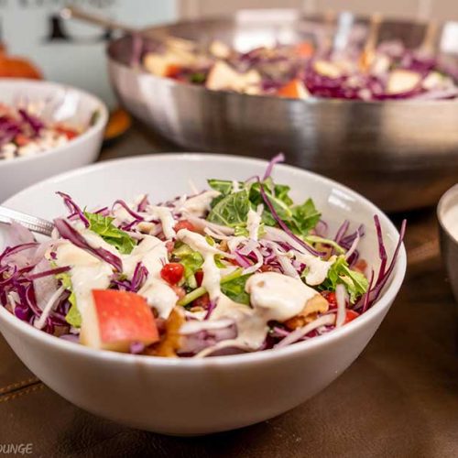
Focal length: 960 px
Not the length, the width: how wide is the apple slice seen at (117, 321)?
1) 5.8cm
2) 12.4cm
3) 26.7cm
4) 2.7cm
4)

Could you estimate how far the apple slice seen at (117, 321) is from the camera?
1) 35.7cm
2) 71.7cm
1)

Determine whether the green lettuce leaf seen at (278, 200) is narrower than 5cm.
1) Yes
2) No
1)

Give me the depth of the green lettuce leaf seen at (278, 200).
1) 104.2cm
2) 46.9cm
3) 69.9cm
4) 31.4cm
2)

